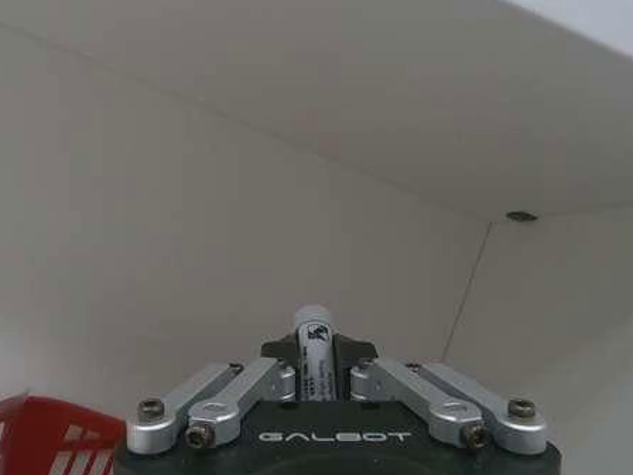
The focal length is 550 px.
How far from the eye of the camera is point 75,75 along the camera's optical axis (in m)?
0.359

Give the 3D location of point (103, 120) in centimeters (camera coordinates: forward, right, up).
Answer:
(36.1, -14.2, 7.8)

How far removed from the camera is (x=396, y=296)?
1.283 ft

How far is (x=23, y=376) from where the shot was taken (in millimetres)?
348

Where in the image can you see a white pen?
(311, 324)

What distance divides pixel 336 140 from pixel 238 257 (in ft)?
0.342

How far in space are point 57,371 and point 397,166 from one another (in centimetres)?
25.4

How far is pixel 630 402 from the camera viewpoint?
220 mm

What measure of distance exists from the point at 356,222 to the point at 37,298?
0.716 ft

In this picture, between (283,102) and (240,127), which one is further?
(240,127)

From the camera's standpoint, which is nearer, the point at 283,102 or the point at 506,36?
the point at 506,36

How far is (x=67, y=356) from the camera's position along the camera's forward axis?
35.3 cm

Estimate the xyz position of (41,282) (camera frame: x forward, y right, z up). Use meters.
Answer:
(0.352, -0.179, -0.029)

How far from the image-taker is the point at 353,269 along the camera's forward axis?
38.7cm

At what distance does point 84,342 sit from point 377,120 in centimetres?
23.5

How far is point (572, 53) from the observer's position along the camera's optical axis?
0.542 ft

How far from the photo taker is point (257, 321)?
37.5 centimetres

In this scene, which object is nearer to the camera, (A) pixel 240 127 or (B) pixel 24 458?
(B) pixel 24 458
